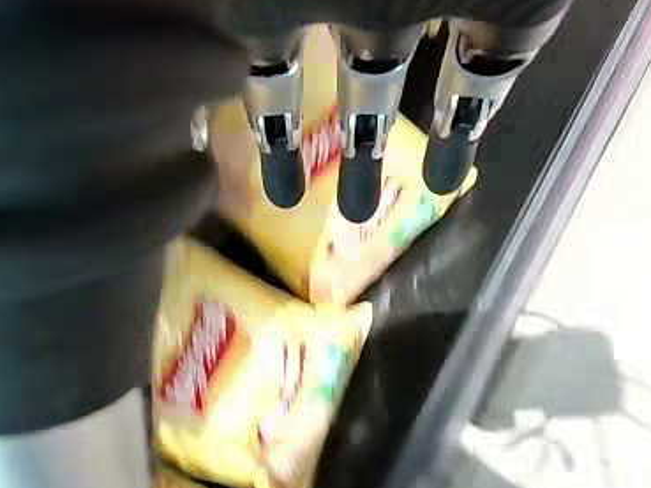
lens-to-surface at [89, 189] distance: 5.8 centimetres
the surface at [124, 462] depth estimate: 8.7 centimetres
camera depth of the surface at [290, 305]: 35.3 centimetres
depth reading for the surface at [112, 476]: 8.5 centimetres
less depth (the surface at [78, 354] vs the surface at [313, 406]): the surface at [78, 354]
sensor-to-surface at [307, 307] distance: 36.0 centimetres
